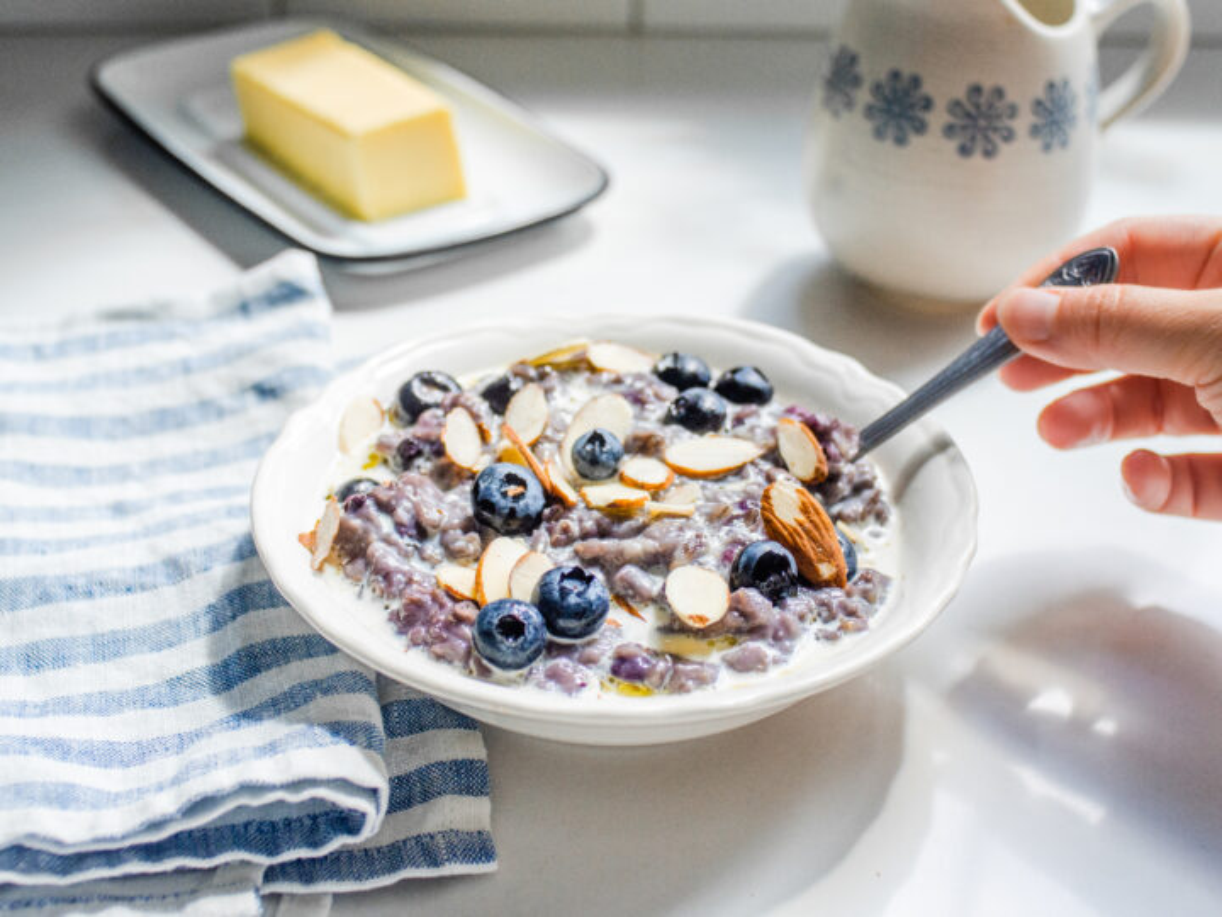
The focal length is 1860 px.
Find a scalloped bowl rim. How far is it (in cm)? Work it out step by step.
Position in the image: (598, 707)
Endpoints: (252, 523), (975, 544)
Span in the image = sqrt((975 - 252)^2 + (544 - 523)^2) = 723 px
Actual span: about 14.2 cm
Distance from the camera = focal length * actual span / span in the image = 1860 * 14.2 / 723 = 36.5 cm
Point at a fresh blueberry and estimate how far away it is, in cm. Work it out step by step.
Position in the image: (572, 601)
Endpoints: (543, 574), (598, 627)
Span in the image = sqrt((598 - 543)^2 + (627 - 574)^2) = 76 px
Actual span: about 1.5 cm
Distance from the camera = focal length * actual span / span in the image = 1860 * 1.5 / 76 = 36.7 cm
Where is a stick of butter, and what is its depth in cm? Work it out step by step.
Position in the image: (348, 126)
Endpoints: (235, 58), (465, 194)
Span in the image = sqrt((465 - 235)^2 + (194 - 58)^2) = 267 px
Actual span: about 8.3 cm
Distance from the camera = focal length * actual span / span in the image = 1860 * 8.3 / 267 = 57.8 cm
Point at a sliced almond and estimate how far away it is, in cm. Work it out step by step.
Position in the image: (803, 532)
Endpoints: (771, 484), (842, 586)
Span in the image = sqrt((842 - 771)^2 + (586 - 484)^2) = 124 px
Actual span: about 2.6 cm
Distance from the camera = focal length * actual span / span in the image = 1860 * 2.6 / 124 = 39.0 cm
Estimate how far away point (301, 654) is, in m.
0.386
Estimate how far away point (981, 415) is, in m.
0.495
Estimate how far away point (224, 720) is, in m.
0.373
